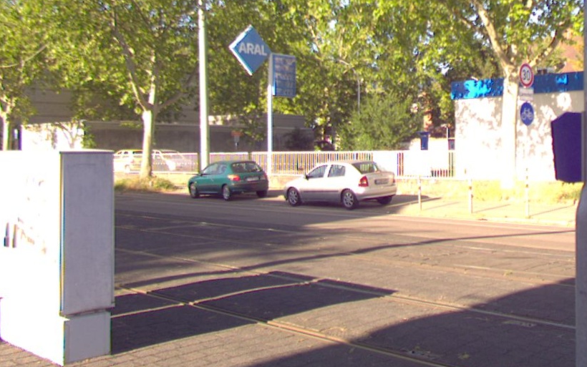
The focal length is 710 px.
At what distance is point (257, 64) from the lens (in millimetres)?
31366

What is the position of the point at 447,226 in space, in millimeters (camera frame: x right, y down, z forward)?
(3355, 908, 15218)

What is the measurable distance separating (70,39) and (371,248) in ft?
99.5

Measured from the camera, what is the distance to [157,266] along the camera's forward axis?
9472mm

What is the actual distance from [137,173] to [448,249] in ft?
105

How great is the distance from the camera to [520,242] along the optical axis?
36.6 feet

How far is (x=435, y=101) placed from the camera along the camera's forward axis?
5859cm

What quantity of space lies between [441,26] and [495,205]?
292 inches

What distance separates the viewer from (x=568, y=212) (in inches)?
684

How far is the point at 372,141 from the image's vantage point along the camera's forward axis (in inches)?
1302

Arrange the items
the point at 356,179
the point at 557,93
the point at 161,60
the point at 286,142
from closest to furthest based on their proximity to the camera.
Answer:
the point at 356,179 → the point at 557,93 → the point at 161,60 → the point at 286,142

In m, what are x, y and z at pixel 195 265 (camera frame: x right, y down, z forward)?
(-1.23, 1.02, 9.66)

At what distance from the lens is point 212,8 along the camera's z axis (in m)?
33.5

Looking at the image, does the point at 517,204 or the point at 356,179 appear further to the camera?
the point at 356,179

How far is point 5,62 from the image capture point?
141 feet

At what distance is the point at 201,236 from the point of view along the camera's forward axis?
506 inches

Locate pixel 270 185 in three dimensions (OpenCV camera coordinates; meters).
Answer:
(-0.87, 0.08, 30.97)

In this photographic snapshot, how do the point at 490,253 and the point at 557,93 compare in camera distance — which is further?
the point at 557,93

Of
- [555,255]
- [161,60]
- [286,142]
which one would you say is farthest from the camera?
[286,142]

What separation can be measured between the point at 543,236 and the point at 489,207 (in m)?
7.02

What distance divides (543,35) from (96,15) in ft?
84.0

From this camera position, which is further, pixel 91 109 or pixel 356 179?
pixel 91 109

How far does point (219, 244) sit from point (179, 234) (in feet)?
7.38
